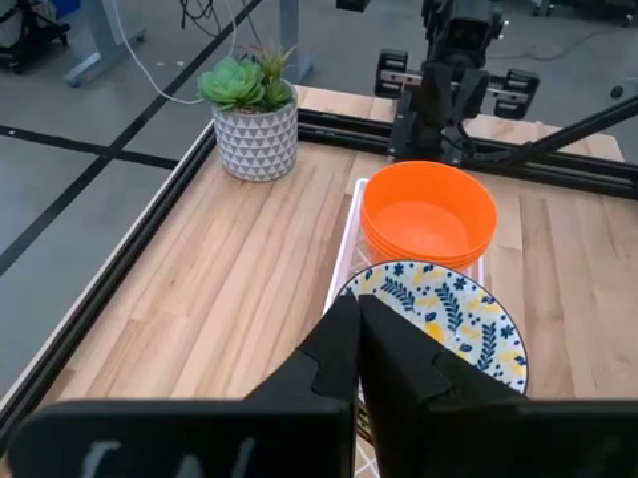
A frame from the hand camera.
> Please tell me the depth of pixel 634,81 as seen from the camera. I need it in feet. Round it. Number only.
9
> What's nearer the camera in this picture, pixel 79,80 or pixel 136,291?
pixel 136,291
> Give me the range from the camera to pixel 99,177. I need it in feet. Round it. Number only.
7
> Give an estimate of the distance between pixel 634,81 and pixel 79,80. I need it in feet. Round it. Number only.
12
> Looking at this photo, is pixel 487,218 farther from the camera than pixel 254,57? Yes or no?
No
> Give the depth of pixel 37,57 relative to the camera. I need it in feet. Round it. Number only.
9
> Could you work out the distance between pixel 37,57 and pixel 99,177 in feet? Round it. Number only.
5
